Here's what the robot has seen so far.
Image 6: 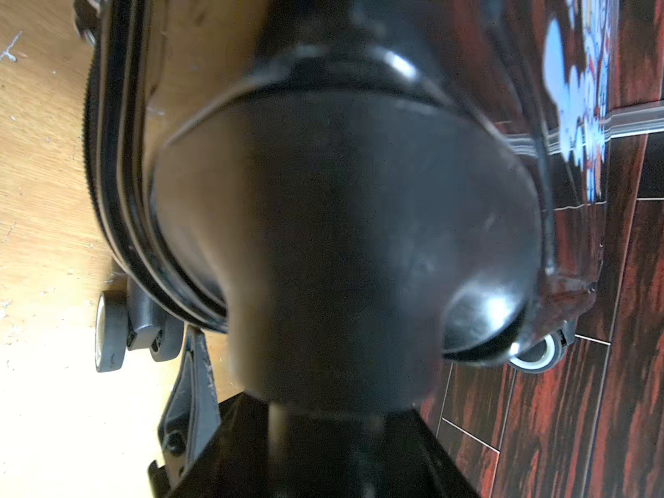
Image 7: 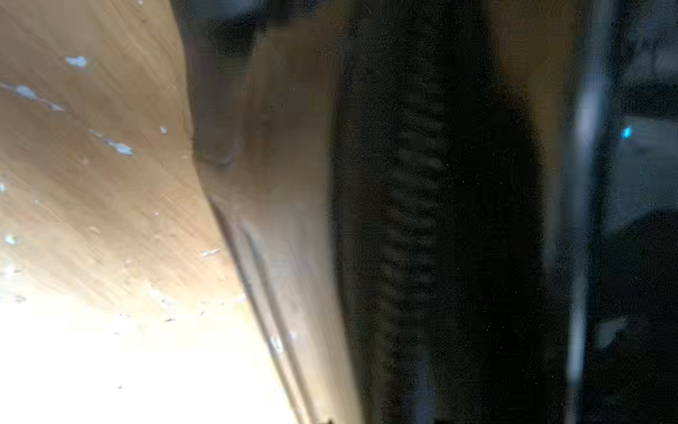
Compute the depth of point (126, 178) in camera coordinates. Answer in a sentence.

Along the camera's viewing axis, point (126, 178) is 13.1 centimetres out.

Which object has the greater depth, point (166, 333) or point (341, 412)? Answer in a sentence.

Comparing point (166, 333) with point (341, 412), the object at greater depth is point (166, 333).

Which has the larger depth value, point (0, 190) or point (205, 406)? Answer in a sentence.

Between point (0, 190) and point (205, 406), the one lying at greater depth is point (205, 406).

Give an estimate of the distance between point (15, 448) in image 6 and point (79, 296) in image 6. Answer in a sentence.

The actual distance between point (15, 448) in image 6 and point (79, 296) in image 6 is close to 11.3 centimetres.

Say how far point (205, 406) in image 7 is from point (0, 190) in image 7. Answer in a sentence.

The straight-line distance between point (205, 406) in image 7 and point (0, 190) in image 7 is 10.3 centimetres.

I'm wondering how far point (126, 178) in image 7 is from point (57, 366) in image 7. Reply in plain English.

Straight-line distance, point (57, 366) in image 7 to point (126, 178) in image 7: 6.1 centimetres.

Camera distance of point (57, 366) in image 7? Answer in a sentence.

The camera depth at point (57, 366) in image 7 is 13.2 centimetres.

